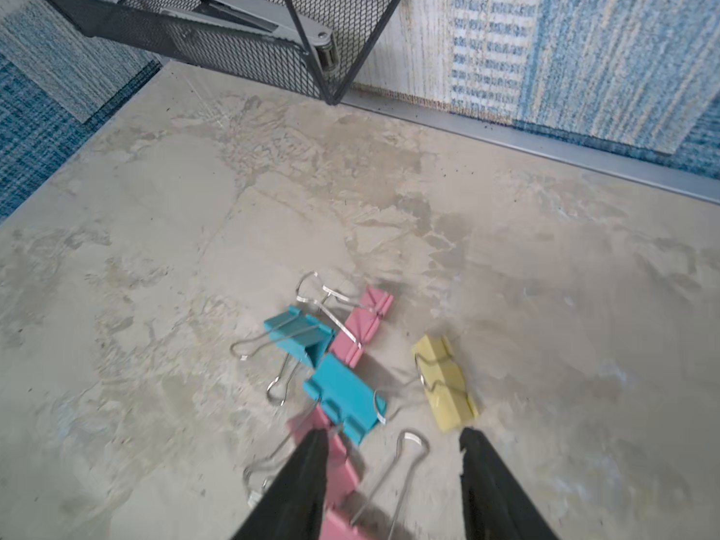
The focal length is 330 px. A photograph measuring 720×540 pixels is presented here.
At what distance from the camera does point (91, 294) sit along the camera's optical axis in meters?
0.330

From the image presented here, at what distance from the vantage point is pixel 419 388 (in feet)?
0.714

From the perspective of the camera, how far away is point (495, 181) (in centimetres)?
26.8

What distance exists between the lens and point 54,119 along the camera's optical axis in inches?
18.12

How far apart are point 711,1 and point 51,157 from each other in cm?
68.1

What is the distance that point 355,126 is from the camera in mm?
338

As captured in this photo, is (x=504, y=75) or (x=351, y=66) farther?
(x=504, y=75)

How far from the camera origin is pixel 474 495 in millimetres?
79

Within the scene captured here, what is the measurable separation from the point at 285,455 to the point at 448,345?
0.127 m

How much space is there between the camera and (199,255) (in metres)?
0.317

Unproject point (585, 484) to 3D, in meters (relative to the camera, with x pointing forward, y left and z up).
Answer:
(0.172, -0.127, -0.112)

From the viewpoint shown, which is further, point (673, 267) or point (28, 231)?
point (28, 231)

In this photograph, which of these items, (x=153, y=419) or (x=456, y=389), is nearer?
(x=456, y=389)

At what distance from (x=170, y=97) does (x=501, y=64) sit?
1.324 feet

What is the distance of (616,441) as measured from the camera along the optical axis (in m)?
0.175

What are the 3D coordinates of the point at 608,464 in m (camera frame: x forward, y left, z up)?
(0.172, -0.141, -0.103)

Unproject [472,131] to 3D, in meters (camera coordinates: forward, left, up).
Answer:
(0.298, -0.107, 0.122)

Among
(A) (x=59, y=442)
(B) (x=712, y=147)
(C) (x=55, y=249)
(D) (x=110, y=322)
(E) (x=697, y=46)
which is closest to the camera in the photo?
(E) (x=697, y=46)

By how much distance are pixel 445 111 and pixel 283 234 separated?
0.636 feet

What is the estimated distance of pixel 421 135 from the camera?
31.2 cm

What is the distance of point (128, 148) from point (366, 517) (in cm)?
44.4

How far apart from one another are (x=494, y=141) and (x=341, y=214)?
6.05 inches

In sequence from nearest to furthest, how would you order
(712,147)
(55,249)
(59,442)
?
(712,147) → (59,442) → (55,249)
